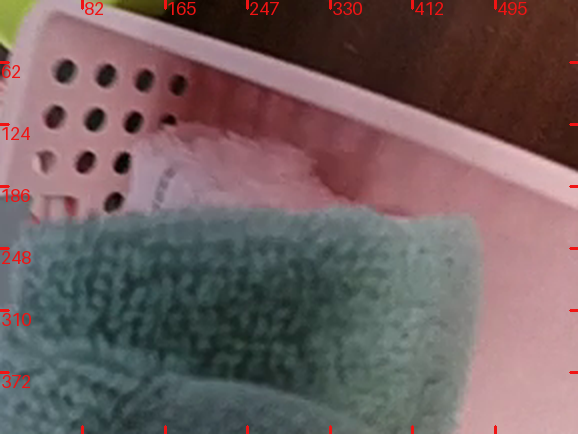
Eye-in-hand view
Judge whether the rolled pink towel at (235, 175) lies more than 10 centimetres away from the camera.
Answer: yes
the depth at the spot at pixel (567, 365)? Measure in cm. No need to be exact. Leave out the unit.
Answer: 18
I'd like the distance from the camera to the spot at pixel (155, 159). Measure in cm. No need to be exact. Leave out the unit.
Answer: 19
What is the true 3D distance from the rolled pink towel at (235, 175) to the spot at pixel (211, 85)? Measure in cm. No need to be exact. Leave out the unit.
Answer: 7
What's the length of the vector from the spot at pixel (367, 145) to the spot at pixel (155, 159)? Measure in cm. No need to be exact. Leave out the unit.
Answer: 7
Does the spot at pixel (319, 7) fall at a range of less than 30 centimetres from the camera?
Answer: yes
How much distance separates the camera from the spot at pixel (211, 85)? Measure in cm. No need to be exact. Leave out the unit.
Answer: 24
